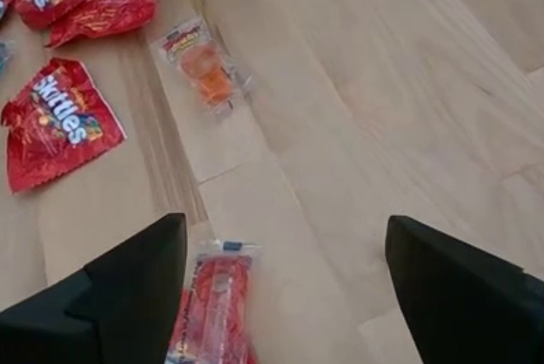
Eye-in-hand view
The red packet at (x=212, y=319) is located 11 cm from the end effector's fingertips.
